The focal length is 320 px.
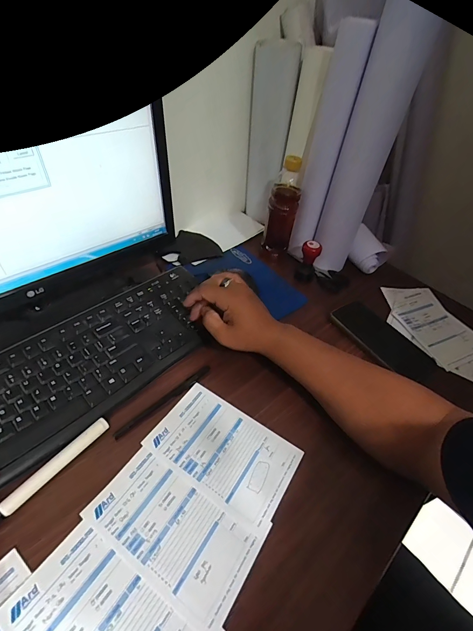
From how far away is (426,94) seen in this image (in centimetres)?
68.9

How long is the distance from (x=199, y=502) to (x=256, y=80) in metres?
0.664

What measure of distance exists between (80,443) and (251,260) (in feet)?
1.414

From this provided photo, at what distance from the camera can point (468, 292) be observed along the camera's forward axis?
1054 millimetres

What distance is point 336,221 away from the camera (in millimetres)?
603

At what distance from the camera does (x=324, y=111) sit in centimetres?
50.7

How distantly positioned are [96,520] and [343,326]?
42.2 cm

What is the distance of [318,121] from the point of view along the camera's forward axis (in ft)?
1.716

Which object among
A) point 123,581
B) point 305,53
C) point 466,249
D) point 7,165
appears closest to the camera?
point 123,581

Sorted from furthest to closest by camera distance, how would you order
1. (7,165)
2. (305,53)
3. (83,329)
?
(305,53)
(83,329)
(7,165)

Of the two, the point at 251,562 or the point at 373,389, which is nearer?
the point at 251,562

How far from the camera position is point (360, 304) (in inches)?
22.63

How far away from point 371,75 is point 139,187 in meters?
0.358

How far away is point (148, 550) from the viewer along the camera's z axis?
1.008ft

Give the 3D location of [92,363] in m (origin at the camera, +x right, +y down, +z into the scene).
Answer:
(-0.188, 0.062, 0.419)

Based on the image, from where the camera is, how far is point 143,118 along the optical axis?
400 millimetres

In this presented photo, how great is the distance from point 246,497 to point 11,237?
0.397 metres

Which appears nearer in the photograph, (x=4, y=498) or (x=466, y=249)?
(x=4, y=498)

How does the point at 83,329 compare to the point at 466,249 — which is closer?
the point at 83,329

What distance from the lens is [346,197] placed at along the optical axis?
568mm

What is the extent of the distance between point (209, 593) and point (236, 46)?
0.774m

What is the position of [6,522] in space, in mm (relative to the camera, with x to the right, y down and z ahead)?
(-221, 199, 307)

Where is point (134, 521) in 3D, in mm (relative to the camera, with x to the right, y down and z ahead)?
(-103, 207, 322)
